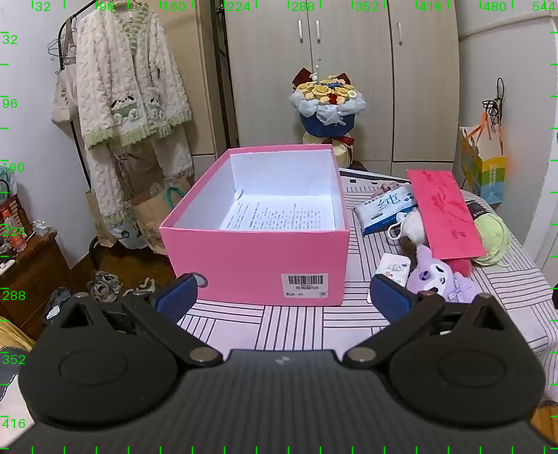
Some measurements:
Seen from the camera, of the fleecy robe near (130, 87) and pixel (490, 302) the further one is the fleecy robe near (130, 87).
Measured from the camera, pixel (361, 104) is 84.3 cm away.
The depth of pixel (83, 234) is 133.0 cm.
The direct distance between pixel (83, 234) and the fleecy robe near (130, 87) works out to 98.3 cm.
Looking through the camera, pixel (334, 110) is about 82.1 cm away.
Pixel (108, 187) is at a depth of 91.9 cm.
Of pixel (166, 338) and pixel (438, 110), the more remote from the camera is pixel (438, 110).
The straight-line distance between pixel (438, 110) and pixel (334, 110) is 60.6 cm.
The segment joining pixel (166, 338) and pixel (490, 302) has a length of 10.9 cm.
